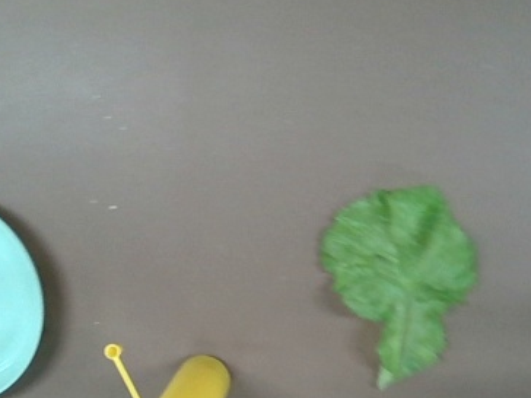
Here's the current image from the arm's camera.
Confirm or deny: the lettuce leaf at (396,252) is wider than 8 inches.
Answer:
No.
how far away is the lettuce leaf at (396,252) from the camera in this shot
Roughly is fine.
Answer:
18 inches.
